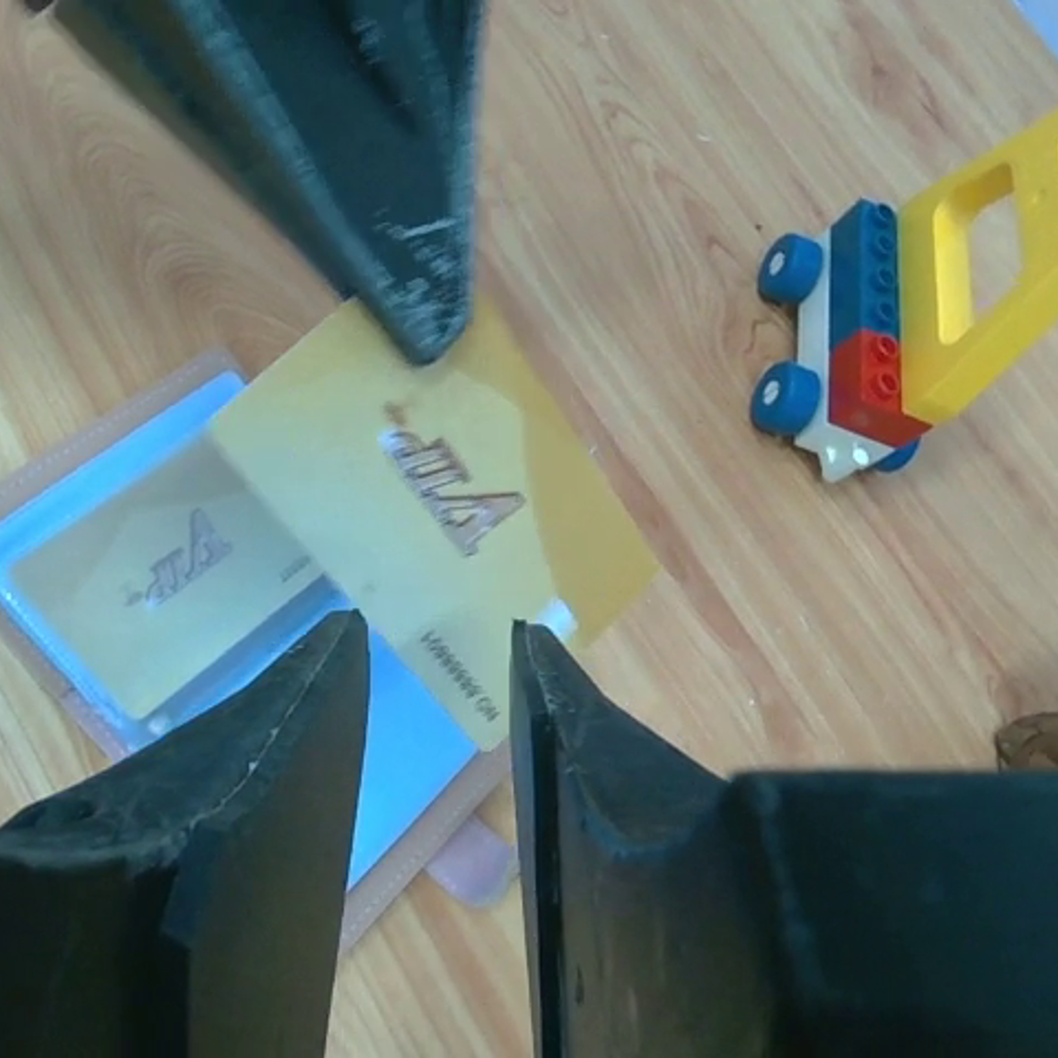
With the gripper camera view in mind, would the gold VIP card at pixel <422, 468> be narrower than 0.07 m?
yes
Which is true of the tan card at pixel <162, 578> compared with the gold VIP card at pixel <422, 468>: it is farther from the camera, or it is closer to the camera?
farther
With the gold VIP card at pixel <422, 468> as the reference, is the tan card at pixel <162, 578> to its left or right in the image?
left
